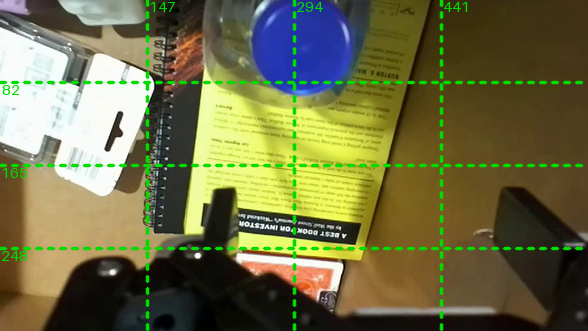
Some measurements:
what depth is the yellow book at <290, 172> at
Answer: Estimated at 0.349 meters.
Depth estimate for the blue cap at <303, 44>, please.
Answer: It's roughly 0.138 meters from the lens.
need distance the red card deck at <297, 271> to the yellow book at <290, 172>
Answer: approx 0.104 meters
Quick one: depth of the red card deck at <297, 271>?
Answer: It's 0.409 meters away.
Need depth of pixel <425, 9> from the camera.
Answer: 0.315 meters from the camera.
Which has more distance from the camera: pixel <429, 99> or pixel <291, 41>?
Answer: Pixel <429, 99> is the farther one.
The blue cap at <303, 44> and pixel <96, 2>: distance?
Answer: 0.195 meters or so.
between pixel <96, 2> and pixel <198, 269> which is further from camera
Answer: Pixel <96, 2> is the farther one.
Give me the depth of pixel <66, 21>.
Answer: Around 0.330 meters.
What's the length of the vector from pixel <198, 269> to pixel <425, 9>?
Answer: They're about 0.265 meters apart.
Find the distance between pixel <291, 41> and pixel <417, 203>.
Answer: About 0.187 meters.
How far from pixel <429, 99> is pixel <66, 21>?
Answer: 0.252 meters or so.
